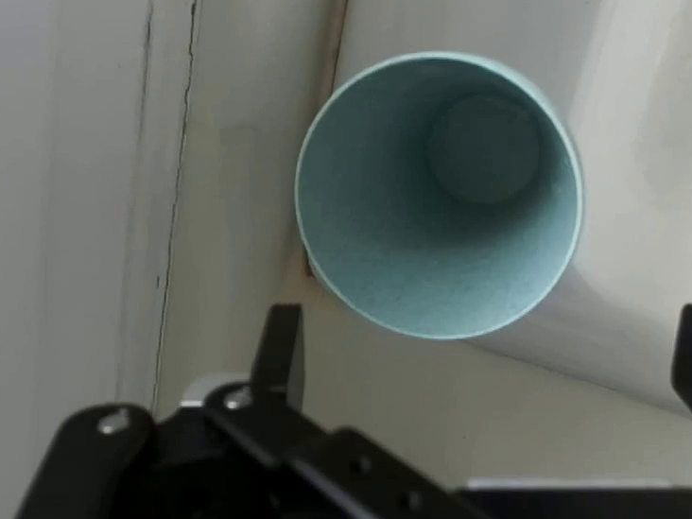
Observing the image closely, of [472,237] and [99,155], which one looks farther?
[472,237]

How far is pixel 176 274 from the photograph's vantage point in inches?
13.18

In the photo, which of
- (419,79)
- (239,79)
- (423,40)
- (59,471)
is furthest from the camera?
(423,40)

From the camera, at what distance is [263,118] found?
1.089 feet

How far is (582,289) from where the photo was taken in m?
0.354

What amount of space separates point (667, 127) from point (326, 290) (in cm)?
20.2

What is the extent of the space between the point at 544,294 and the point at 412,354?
20.1cm

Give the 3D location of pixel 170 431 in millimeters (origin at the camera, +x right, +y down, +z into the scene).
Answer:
(-29, 28, 115)

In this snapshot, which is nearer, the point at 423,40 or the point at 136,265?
the point at 136,265

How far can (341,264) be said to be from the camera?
0.240 meters

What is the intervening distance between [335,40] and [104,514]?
311 millimetres

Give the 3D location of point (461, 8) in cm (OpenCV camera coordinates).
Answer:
(5.6, -12.2, 33.3)

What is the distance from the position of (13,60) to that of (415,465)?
1.007 feet

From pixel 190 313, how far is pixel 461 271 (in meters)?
0.151

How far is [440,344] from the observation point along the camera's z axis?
0.390 metres

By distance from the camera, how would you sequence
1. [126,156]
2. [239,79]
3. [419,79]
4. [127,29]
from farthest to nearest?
[239,79]
[126,156]
[127,29]
[419,79]

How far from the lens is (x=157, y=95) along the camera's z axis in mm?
293

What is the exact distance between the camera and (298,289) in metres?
0.410

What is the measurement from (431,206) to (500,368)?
4.44 inches

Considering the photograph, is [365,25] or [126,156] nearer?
[126,156]

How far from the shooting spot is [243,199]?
1.125 ft

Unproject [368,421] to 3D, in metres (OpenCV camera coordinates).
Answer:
(0.013, 0.097, 0.418)

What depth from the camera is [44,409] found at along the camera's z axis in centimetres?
29.3
